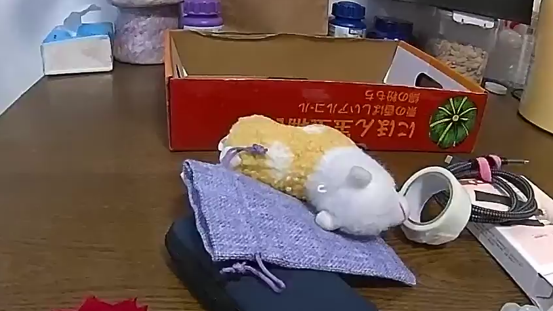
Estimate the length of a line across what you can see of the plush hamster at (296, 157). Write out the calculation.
Real size ≈ 13.3 cm
Endpoints: (238, 119), (399, 224)
Size in the image = √((399 - 238)² + (224 - 119)²) = 192 px
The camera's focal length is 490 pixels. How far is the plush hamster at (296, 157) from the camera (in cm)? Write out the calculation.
Depth = focal length × real size / size in the image = 490 × 13.3 / 192 = 33.9 cm
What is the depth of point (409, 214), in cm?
31.1
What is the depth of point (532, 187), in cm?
32.8
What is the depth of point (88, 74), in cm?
67.4
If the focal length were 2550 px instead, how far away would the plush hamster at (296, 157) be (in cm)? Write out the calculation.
Depth = focal length × real size / size in the image = 2550 × 13.3 / 192 = 176.6 cm
